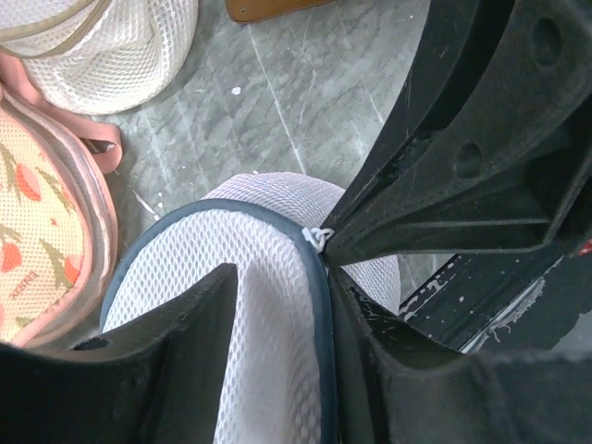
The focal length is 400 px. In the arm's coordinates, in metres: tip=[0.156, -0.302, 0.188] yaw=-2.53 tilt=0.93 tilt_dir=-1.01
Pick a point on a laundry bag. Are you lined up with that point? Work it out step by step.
Laundry bag: at (249, 227)
Where the gripper would land, going straight down: (282, 271)
Gap right in the image ≈ -0.013 m
Gap up in the image ≈ 0.016 m
Image right, in the arm's axes = (cos(yaw), sin(yaw)) = (cos(-2.53), sin(-2.53)) = (-0.819, -0.574)
Image up, in the arm's axes = (-sin(yaw), cos(yaw)) = (0.574, -0.819)
Move = gap right × image right + gap up × image up = -0.013 × (-0.819, -0.574) + 0.016 × (0.574, -0.819) = (0.020, -0.006) m
New position = tip + move = (0.156, -0.302) + (0.020, -0.006) = (0.176, -0.308) m
Length of the move = √(0.020² + (-0.006)²) = 0.021 m
Lined up (within 0.02 m)? 0.021 ≥ 0.02, so no
